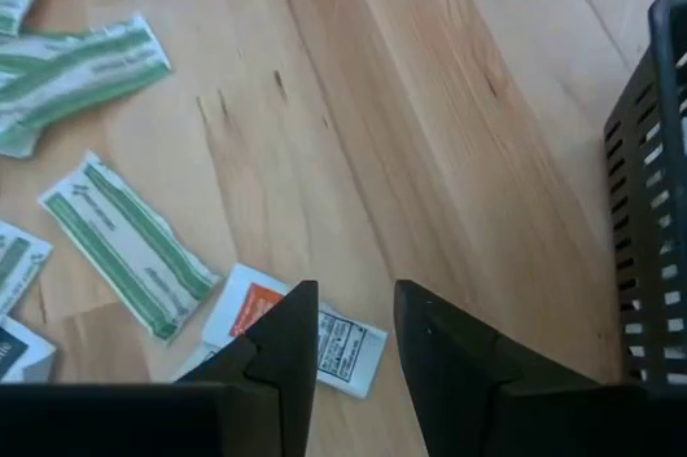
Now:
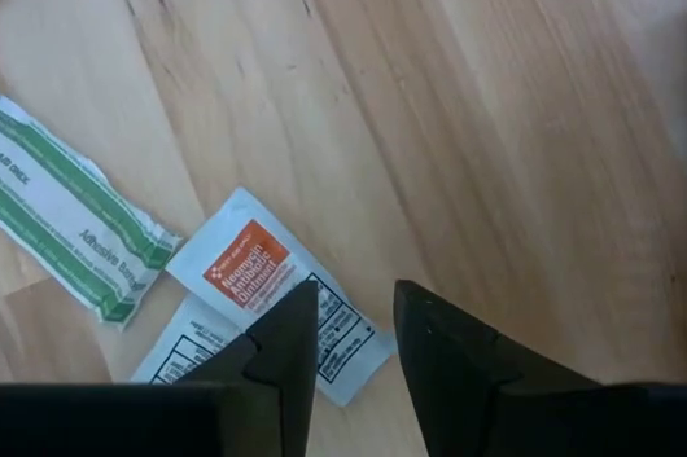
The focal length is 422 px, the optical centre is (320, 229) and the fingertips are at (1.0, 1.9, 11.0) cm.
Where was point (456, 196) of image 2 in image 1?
[429, 262]
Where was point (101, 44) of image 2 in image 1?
[181, 139]
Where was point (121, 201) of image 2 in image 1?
[179, 248]
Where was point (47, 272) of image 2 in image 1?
[117, 296]
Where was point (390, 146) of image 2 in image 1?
[380, 222]
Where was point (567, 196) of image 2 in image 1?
[513, 266]
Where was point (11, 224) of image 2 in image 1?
[96, 258]
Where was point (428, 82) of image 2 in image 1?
[410, 177]
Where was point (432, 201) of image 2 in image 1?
[410, 264]
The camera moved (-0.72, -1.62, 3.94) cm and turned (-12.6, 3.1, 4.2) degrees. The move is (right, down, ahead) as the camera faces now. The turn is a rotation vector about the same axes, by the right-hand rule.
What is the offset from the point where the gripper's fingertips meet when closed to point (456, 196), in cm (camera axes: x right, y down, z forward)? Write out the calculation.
Match in image 1: (429, 262)
Lens distortion: small
Without the rotation = (429, 262) rotated by (12.6, -3.1, -4.2) degrees = (404, 162)
Shift in x = 404 - 456 = -52 px
Pixels from centre = 404 - 320 = 84 px
Depth = (focal length × move right - pixels from centre × move ahead) / shift = (422 × (-0.72) - 84 × 3.94) / (-52) = (-303.84 - 330.96) / (-52) = -634.8 / (-52) = 12.2 cm
Right of the camera = (x - centre x) × depth / focal length = (456 - 320) × 12.2 / 422 = 3.9 cm
Down from the camera = (y - centre y) × depth / focal length = (196 - 229) × 12.2 / 422 = -1.0 cm
From the fingertips = (right, down, depth) - fingertips = (3.9, -1.0, 12.2) - (1.0, 1.9, 11.0) = (2.9, -2.9, 1.2) cm
Is that point where the fingertips would close? no
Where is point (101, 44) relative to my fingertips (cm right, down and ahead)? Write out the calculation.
Match in image 1: (181, 139)
Lens distortion: small
Without the rotation = (181, 139) rotated by (12.6, -3.1, -4.2) degrees = (133, 45)
Shift in x = 133 - 101 = 32 px
Pixels from centre = 133 - 320 = -187 px
Depth = (focal length × move right - pixels from centre × move ahead) / shift = (422 × (-0.72) - (-187) × 3.94) / 32 = (-303.84 - (-736.78)) / 32 = 432.94 / 32 = 13.5 cm
Right of the camera = (x - centre x) × depth / focal length = (101 - 320) × 13.5 / 422 = -7.0 cm
Down from the camera = (y - centre y) × depth / focal length = (44 - 229) × 13.5 / 422 = -5.9 cm
From the fingertips = (right, down, depth) - fingertips = (-7.0, -5.9, 13.5) - (1.0, 1.9, 11.0) = (-8.0, -7.8, 2.5) cm
Is that point where the fingertips would close? no
